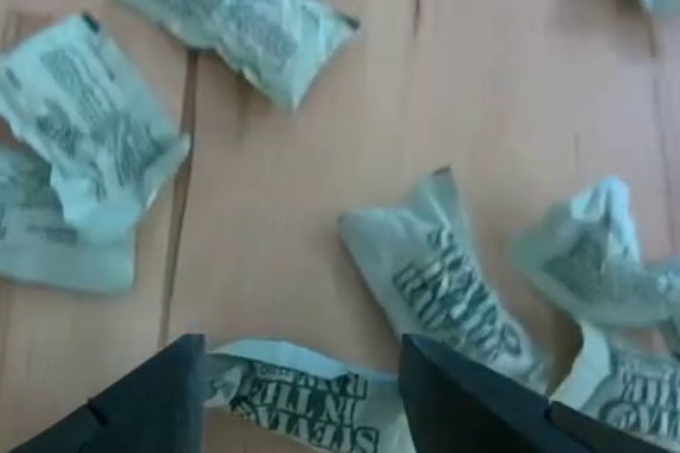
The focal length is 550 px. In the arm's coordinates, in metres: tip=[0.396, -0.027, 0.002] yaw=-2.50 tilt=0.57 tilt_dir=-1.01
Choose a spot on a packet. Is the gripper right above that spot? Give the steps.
Packet: pixel (62, 88)
Spot straight below the gripper: (314, 364)
Gap right in the picture: about -0.054 m
Gap up in the picture: about 0.060 m
Picture right, in the arm's axes = (cos(yaw), sin(yaw)) = (cos(-2.50), sin(-2.50)) = (-0.801, -0.598)
Picture up, in the arm's axes = (-sin(yaw), cos(yaw)) = (0.598, -0.801)
Move = gap right * picture right + gap up * picture up = -0.054 * (-0.801, -0.598) + 0.060 * (0.598, -0.801) = (0.079, -0.016) m
New position = tip + move = (0.396, -0.027) + (0.079, -0.016) = (0.475, -0.043) m
Distance to move = sqrt(0.079^2 + (-0.016)^2) = 0.081 m
Lined up (within 0.02 m)? 0.081 >= 0.02, so no
